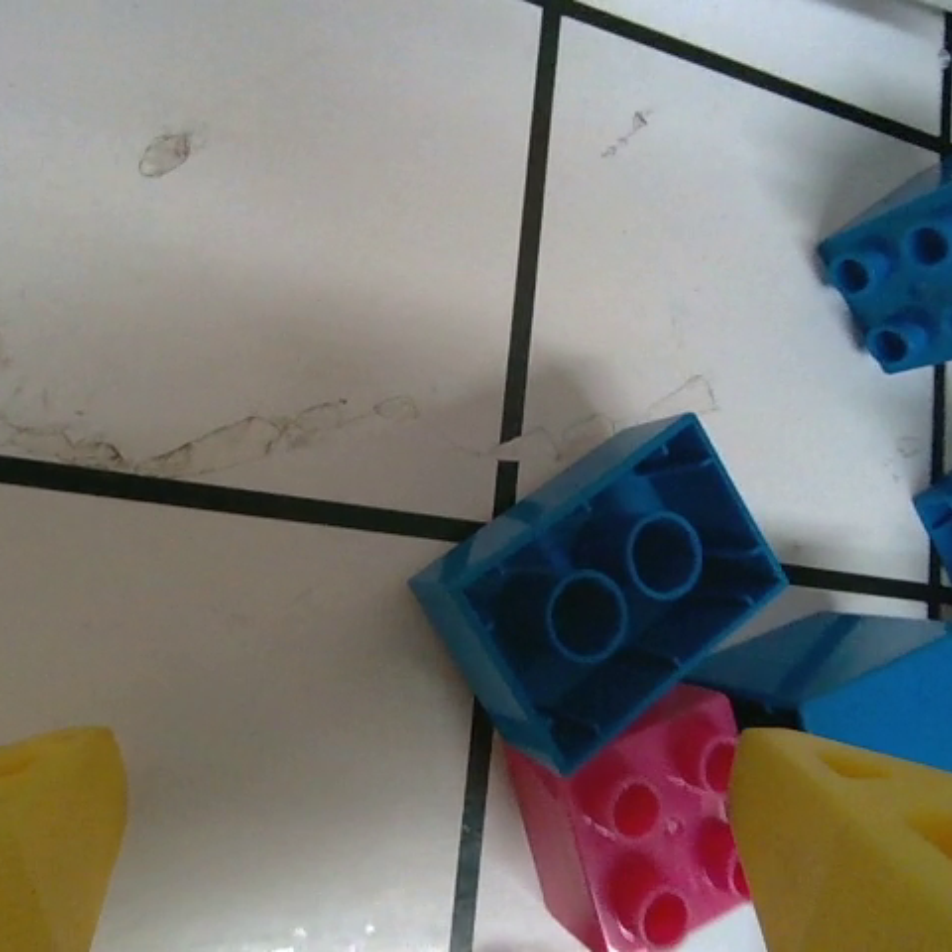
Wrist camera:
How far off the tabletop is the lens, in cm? It's 12.2 centimeters up.
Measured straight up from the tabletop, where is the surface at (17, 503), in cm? Its height is 0.0 centimeters.
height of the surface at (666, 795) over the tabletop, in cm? It's 2.0 centimeters up.
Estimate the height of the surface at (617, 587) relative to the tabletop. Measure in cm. Its height is 2.2 centimeters.
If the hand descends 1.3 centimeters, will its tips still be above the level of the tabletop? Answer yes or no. Yes
